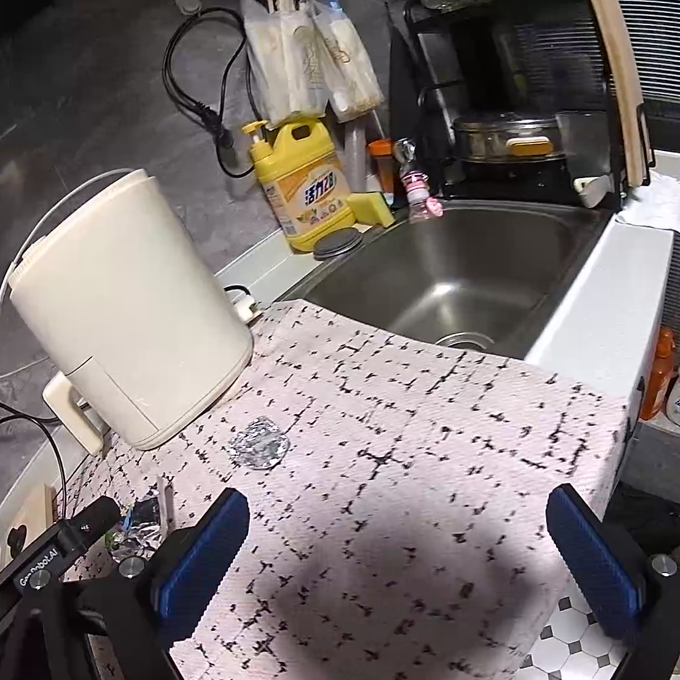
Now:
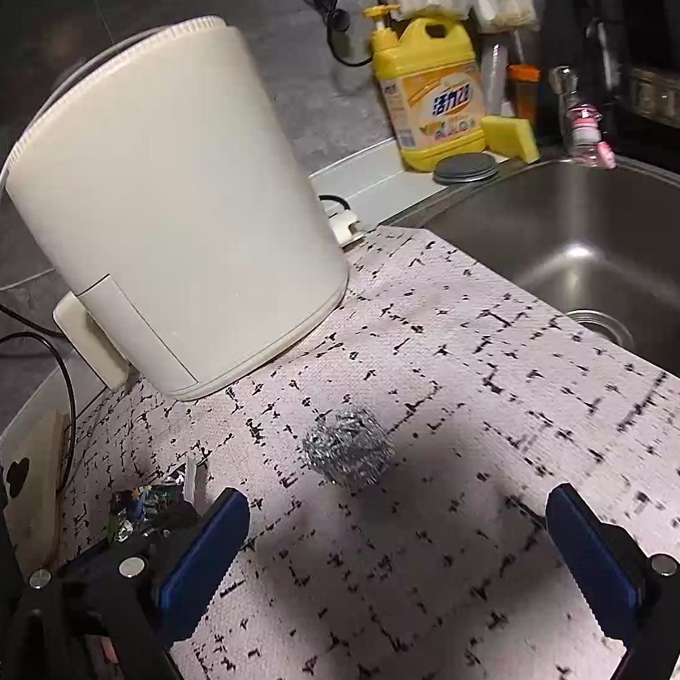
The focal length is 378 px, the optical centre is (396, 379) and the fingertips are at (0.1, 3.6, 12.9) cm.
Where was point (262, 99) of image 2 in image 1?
[178, 230]
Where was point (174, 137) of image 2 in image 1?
[125, 263]
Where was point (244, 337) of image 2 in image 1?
[186, 392]
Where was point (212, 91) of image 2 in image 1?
[144, 230]
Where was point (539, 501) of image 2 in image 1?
[378, 448]
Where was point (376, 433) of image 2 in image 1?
[277, 435]
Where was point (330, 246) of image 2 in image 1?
[237, 324]
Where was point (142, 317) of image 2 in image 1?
[116, 385]
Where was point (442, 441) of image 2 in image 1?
[317, 430]
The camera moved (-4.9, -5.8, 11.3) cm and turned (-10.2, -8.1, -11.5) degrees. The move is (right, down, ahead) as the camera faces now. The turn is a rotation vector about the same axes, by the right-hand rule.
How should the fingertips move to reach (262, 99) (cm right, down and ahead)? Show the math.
In image 1: (178, 230)
Lens distortion: too large to triangulate
Depth ≈ 18.4 cm
Right of the camera ≈ -8.7 cm
Down from the camera ≈ -18.3 cm
From the fingertips = (right, down, depth) − fingertips = (-8.7, -18.3, 18.4) − (0.1, 3.6, 12.9) = (-8.8, -21.9, 5.5) cm
Between the fingers? no
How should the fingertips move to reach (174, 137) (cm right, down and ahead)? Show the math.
In image 1: (125, 263)
Lens distortion: too large to triangulate
Depth ≈ 15.3 cm
Right of the camera ≈ -12.5 cm
Down from the camera ≈ -13.7 cm
From the fingertips = (right, down, depth) − fingertips = (-12.5, -13.7, 15.3) − (0.1, 3.6, 12.9) = (-12.6, -17.3, 2.4) cm
Between the fingers? no
